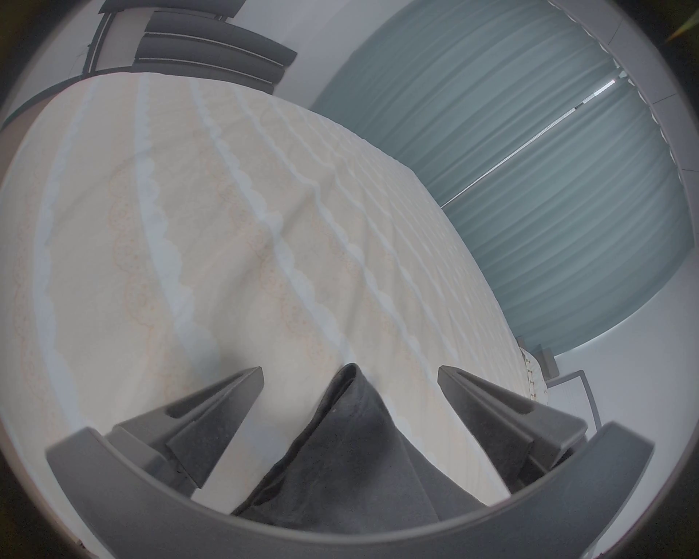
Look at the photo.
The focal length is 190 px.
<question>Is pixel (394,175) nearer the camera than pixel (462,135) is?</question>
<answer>yes</answer>
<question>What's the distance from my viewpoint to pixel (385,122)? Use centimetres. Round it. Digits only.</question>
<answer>130</answer>
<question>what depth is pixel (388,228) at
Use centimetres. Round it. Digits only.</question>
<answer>29</answer>
